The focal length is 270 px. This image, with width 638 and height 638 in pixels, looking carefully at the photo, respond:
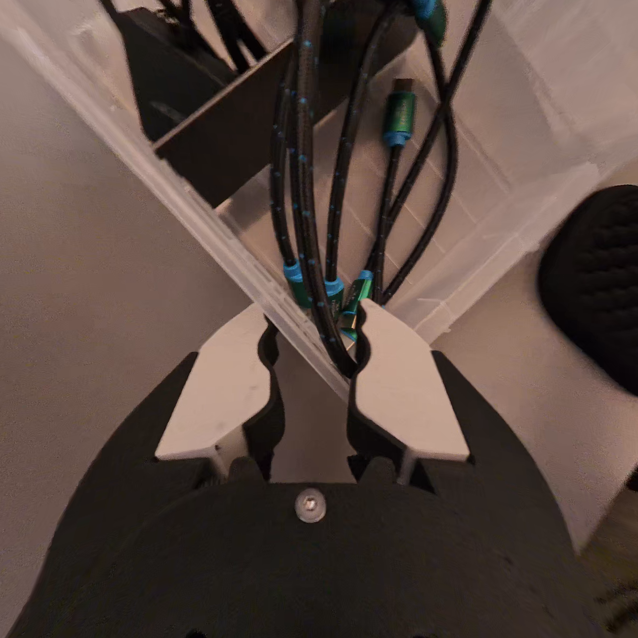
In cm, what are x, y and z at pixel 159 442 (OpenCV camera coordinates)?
(-3.8, 3.0, 6.4)

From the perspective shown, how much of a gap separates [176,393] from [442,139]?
0.778 feet

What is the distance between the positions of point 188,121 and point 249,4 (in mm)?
140

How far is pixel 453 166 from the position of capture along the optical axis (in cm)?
19.4

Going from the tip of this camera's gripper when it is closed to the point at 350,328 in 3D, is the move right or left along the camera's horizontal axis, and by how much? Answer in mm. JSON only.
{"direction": "right", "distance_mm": 22}

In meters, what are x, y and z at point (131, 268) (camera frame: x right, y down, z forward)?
(-0.123, -0.033, 0.175)

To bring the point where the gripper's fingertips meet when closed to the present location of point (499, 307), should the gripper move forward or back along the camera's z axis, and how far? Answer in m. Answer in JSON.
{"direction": "forward", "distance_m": 0.071}

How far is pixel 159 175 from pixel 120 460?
99 millimetres

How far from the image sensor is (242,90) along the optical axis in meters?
0.115

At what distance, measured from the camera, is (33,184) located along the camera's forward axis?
0.540ft

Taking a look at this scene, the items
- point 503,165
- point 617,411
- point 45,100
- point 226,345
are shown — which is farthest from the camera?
point 617,411

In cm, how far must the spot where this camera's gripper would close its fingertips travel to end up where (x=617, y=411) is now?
29.2

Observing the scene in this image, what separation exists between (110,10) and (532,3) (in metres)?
0.259

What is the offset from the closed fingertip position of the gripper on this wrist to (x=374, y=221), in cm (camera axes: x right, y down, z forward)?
(4.1, -6.3, 5.3)

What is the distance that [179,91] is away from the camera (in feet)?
0.425

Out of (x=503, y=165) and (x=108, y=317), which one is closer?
(x=108, y=317)

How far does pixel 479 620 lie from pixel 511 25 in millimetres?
325

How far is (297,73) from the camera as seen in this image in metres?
0.087

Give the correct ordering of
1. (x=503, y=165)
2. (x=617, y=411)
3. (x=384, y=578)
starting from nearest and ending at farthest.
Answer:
(x=384, y=578), (x=503, y=165), (x=617, y=411)

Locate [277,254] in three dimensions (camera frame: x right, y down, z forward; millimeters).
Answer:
(-29, -45, 188)

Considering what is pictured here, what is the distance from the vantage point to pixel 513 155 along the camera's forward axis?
20.5 centimetres

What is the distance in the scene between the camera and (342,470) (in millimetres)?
203

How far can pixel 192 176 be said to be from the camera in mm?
128

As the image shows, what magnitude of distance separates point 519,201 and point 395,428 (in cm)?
22.2

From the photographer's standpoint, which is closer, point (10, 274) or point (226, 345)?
point (226, 345)

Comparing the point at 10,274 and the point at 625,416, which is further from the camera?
the point at 625,416

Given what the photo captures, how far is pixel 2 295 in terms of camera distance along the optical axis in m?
0.166
